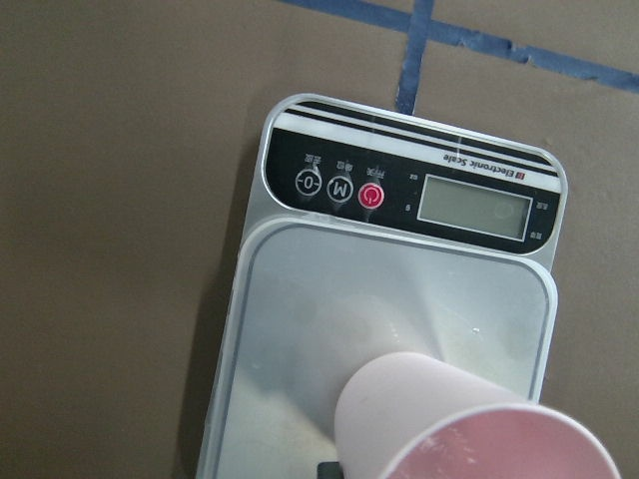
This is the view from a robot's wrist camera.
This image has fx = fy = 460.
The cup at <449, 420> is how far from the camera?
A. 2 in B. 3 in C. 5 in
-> C. 5 in
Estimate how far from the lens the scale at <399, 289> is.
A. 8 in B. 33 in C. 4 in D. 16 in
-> A. 8 in
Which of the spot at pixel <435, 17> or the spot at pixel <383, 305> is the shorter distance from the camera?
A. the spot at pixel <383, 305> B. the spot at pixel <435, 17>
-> A. the spot at pixel <383, 305>
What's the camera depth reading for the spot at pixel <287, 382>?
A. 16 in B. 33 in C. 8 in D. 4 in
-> C. 8 in
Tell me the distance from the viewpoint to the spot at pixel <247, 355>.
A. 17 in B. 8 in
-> B. 8 in
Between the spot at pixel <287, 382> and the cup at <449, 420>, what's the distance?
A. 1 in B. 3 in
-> B. 3 in
